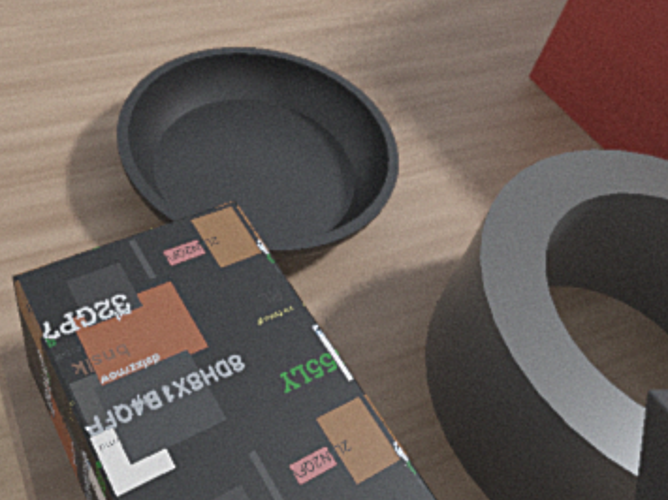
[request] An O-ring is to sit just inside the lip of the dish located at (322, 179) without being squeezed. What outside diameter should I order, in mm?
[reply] 86
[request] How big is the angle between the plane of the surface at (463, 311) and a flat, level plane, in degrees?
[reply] 90
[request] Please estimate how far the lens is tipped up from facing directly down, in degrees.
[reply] 39
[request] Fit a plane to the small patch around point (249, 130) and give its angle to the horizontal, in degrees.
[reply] 0
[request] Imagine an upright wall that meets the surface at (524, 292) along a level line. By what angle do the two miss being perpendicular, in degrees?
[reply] 0
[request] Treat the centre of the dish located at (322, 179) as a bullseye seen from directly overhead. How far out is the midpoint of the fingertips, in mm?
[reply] 147
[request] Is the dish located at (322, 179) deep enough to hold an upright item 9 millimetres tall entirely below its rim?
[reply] Yes
